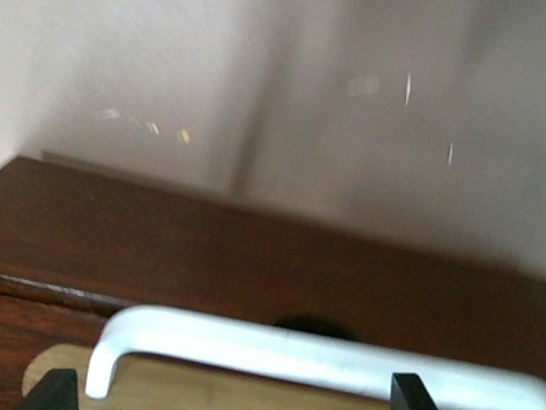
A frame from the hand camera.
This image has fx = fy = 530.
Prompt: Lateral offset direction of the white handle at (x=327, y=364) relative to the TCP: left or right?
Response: right

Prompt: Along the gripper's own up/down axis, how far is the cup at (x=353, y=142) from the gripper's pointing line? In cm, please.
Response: Not in frame.

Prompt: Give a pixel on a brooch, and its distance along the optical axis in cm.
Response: Can't see any brooch.

